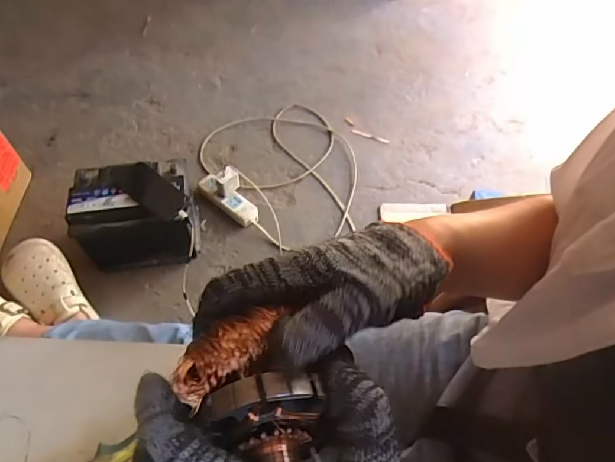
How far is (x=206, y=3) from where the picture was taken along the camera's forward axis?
5.109 ft

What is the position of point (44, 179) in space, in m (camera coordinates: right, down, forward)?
(-0.670, -0.130, 1.122)

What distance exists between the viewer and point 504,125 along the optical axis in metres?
1.270

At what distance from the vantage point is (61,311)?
2.585 feet

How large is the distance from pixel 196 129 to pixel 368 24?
70.6cm

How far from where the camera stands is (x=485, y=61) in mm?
1420

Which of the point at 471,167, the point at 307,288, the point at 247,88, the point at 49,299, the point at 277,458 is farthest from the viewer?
the point at 247,88

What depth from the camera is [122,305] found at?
0.952m

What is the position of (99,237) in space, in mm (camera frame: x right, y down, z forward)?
(-417, 14, 880)

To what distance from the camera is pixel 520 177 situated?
116.3 cm

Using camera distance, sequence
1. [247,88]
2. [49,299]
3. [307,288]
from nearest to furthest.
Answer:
1. [307,288]
2. [49,299]
3. [247,88]

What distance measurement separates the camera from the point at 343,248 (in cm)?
23.6

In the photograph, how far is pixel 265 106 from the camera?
1263 millimetres

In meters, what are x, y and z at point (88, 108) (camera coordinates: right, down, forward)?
(-0.632, -0.355, 1.273)

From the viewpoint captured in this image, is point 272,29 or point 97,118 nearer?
point 97,118

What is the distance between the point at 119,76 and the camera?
55.02 inches

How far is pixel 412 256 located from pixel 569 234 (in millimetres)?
146

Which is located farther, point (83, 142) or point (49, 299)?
point (83, 142)

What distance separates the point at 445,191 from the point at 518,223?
2.754 ft

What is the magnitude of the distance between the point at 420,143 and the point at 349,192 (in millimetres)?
277

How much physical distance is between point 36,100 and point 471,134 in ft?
4.168

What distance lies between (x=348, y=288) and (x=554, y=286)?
160mm
